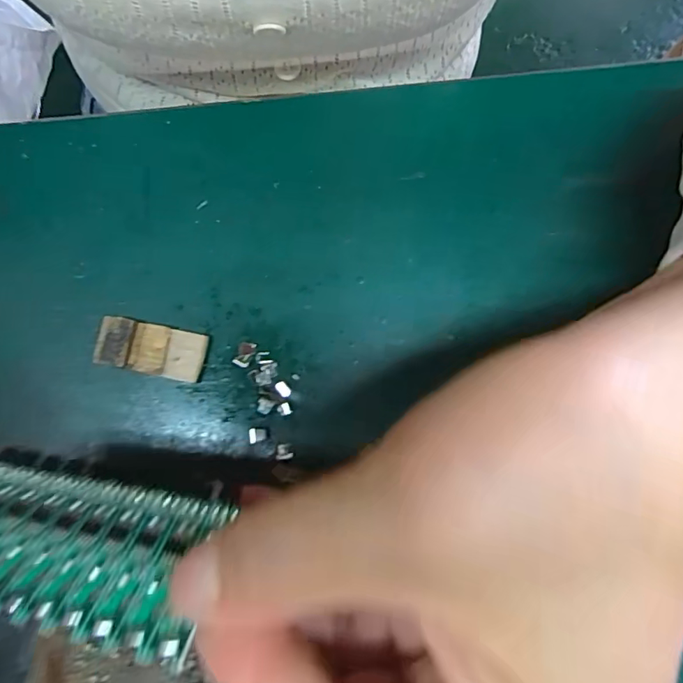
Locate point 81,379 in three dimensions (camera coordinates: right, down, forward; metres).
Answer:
(-0.097, 0.014, 0.182)

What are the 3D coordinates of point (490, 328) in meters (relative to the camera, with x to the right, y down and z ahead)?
(0.057, -0.006, 0.189)

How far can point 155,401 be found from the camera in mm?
181

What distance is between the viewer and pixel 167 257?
0.188 m

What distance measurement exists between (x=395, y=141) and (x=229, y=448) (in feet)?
0.455

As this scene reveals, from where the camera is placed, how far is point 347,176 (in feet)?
0.639

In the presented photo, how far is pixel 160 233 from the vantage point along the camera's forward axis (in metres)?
0.189

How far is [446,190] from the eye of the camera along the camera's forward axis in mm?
196

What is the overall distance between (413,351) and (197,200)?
0.105m

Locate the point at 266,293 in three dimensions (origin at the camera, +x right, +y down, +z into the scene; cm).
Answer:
(-2.9, -1.9, 18.7)

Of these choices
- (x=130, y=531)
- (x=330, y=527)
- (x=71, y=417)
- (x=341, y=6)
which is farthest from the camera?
(x=341, y=6)

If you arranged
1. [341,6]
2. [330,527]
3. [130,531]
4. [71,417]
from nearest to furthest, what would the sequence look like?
1. [330,527]
2. [130,531]
3. [71,417]
4. [341,6]

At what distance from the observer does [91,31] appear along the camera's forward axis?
21.6 centimetres

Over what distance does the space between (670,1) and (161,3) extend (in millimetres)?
1369

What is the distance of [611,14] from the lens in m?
1.064

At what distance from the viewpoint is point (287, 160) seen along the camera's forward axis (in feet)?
0.638

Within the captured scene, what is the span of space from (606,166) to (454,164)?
0.197 feet

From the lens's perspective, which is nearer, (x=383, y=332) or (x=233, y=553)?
(x=233, y=553)

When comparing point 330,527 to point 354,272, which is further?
point 354,272

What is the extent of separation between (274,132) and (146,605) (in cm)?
16.9

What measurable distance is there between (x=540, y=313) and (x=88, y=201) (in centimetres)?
18.5

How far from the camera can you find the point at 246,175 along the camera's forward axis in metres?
0.192

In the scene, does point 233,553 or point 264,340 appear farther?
point 264,340
